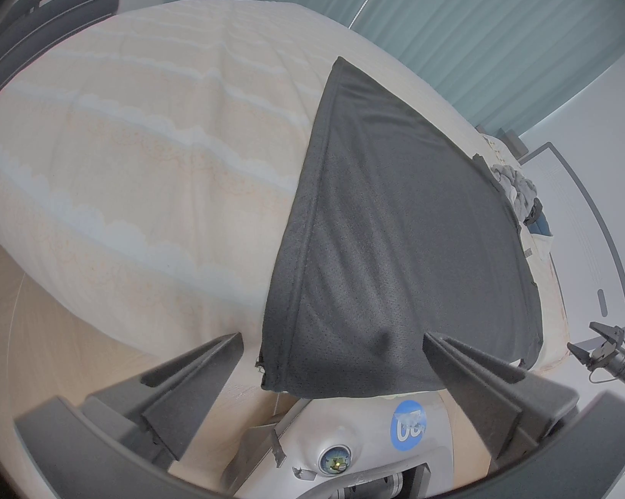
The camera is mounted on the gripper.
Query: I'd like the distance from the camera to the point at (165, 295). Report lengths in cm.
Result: Approx. 8.3cm.
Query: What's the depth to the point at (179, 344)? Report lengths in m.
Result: Approx. 0.084m.
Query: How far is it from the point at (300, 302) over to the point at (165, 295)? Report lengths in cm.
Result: Approx. 6.8cm.
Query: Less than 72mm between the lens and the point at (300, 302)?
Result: No.
